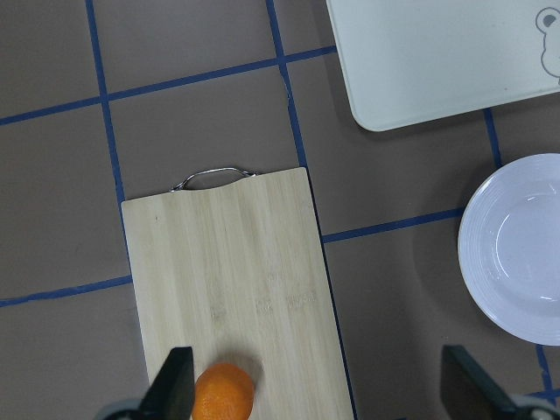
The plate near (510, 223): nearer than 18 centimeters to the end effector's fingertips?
Nope.
